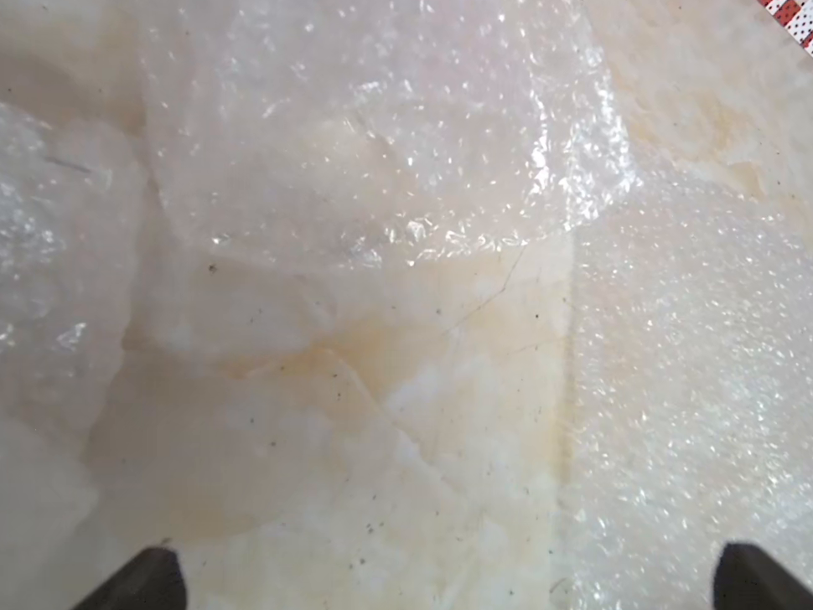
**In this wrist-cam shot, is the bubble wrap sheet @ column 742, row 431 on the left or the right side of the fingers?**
Right.

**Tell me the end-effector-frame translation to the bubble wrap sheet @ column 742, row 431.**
Right 152 mm / down 117 mm / forward 157 mm.

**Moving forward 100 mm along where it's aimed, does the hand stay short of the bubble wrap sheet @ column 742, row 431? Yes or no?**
Yes.

